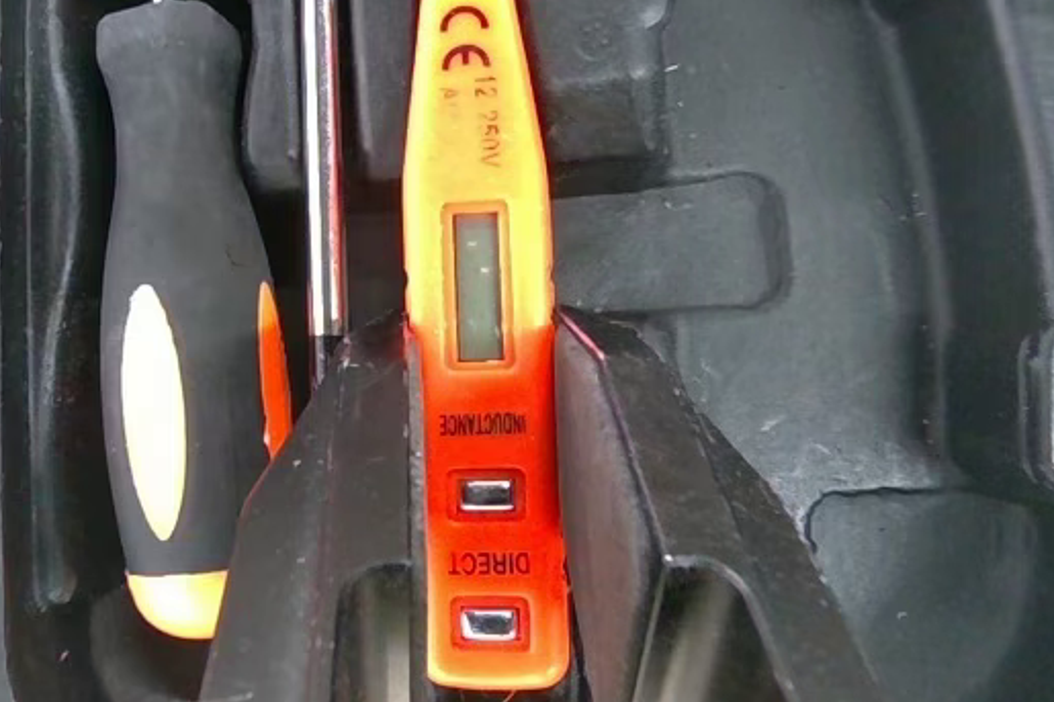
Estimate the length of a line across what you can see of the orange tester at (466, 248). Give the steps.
Real size ≈ 1.6 cm
Edges: (405, 251), (550, 244)
Size in the image = √((550 − 405)² + (251 − 244)²) = 145 px
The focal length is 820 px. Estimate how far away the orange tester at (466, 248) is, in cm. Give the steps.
Distance = focal length × real size ÷ size in the image = 820 × 1.6 ÷ 145 = 9.0 cm
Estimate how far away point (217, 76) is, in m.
0.105
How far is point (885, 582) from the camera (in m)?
0.102
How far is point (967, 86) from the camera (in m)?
0.098
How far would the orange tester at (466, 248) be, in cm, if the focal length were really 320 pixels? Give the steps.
Distance = focal length × real size ÷ size in the image = 320 × 1.6 ÷ 145 = 3.5 cm
